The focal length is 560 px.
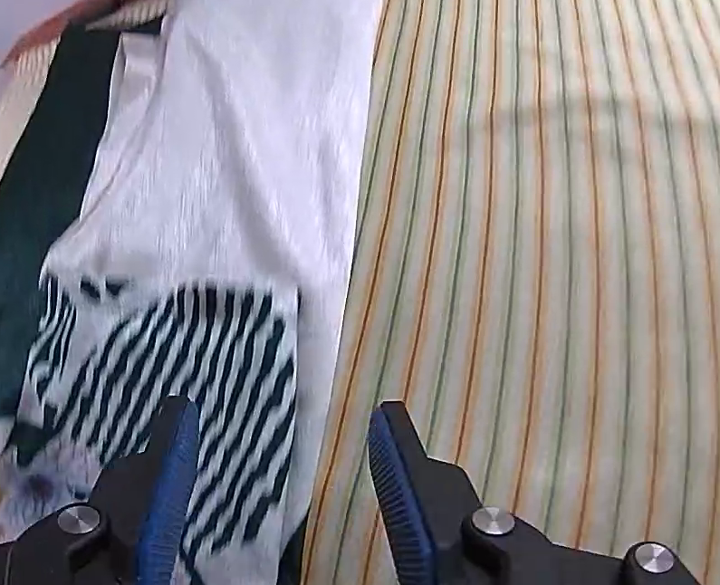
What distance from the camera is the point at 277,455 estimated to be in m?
0.15

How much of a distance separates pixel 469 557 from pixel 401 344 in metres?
0.09

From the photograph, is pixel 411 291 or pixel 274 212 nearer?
pixel 411 291

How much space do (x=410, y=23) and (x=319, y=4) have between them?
0.05 m

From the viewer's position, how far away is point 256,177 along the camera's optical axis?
216 millimetres

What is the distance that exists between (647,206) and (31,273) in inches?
10.82

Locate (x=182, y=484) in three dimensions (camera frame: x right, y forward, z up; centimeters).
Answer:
(-3.2, 9.4, -3.6)

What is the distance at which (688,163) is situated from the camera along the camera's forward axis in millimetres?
149

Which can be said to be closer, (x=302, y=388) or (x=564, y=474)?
(x=564, y=474)

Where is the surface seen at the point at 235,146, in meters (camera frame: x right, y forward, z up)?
(-0.053, 0.231, 0.064)

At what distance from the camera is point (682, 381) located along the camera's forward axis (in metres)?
0.12

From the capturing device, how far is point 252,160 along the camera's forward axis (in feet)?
0.73

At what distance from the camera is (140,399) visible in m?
0.17

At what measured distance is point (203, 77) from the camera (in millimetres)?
254

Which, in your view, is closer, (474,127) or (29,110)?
(474,127)

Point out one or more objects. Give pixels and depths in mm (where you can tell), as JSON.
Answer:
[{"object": "white cloth", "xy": [248, 137], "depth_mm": 230}, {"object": "striped bedsheet", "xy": [592, 263], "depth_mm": 148}, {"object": "patterned garment", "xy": [179, 383]}]

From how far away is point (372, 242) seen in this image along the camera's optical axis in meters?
0.18

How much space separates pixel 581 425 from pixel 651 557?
0.194 feet
